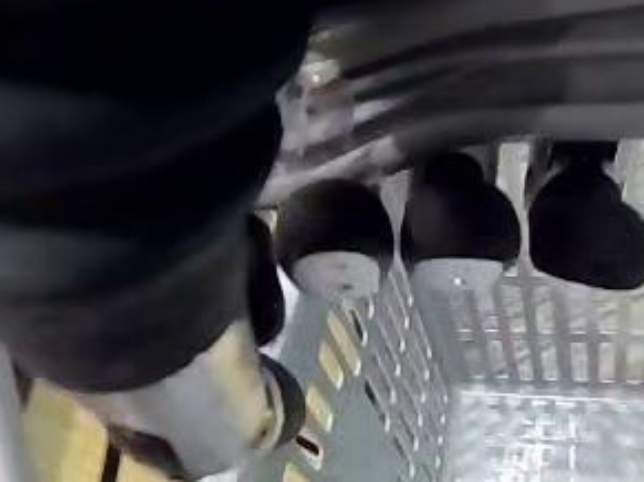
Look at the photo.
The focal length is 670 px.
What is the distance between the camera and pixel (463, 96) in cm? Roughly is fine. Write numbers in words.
Nine centimetres

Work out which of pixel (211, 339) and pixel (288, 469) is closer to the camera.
Pixel (211, 339)

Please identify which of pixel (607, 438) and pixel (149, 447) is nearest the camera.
Pixel (149, 447)

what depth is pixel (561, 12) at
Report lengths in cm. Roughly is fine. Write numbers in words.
Eight centimetres

